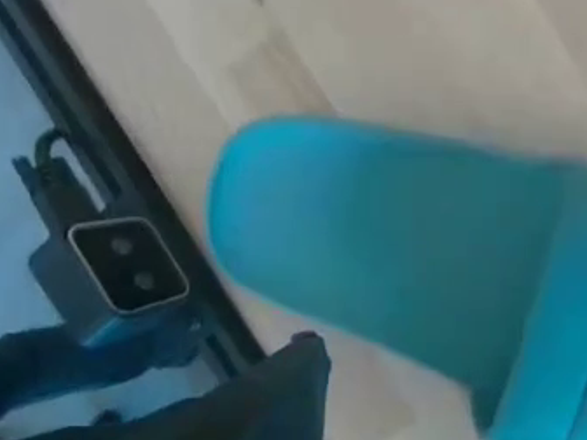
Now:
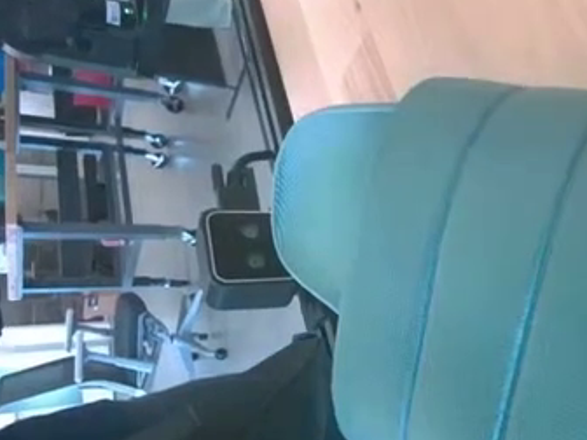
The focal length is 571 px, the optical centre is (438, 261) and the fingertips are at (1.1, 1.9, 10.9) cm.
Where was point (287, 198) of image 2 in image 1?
[228, 215]
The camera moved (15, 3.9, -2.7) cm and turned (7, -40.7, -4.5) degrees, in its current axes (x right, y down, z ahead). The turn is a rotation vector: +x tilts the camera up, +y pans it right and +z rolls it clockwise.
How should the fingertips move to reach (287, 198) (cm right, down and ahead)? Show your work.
Same point in image 1: (228, 215)
Lens distortion: small
Without the rotation = (228, 215) rotated by (-7, 40.7, 4.5) degrees = (653, 288)
Shift in x = 653 - 287 = 366 px
Pixels from centre = 653 - 438 = 215 px
Depth = (focal length × move right - pixels from centre × move ahead) / shift = (571 × 15 - 215 × (-2.7)) / 366 = (8565 - (-580.5)) / 366 = 9145.5 / 366 = 25.0 cm
Right of the camera = (x - centre x) × depth / focal length = (287 - 438) × 25.0 / 571 = -6.6 cm
Down from the camera = (y - centre y) × depth / focal length = (198 - 261) × 25.0 / 571 = -2.8 cm
Offset = (right, down, depth) - fingertips = (-6.6, -2.8, 25.0) - (1.1, 1.9, 10.9) = (-7.7, -4.7, 14.1) cm
Is that point where the fingertips would close? no
